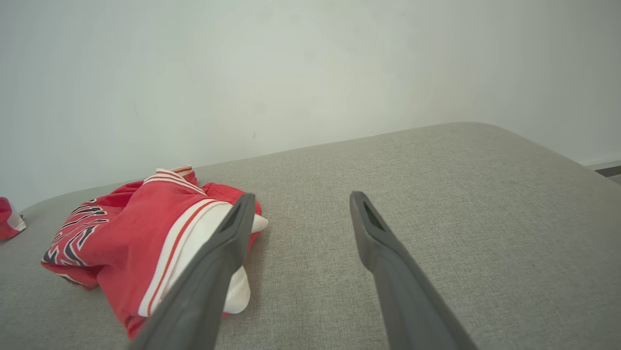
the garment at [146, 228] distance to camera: 19.2 cm
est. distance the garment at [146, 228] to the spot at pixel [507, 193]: 35.5 cm
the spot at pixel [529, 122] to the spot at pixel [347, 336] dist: 74.2 cm
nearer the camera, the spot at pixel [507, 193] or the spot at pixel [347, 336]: the spot at pixel [347, 336]
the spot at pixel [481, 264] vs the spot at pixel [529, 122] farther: the spot at pixel [529, 122]
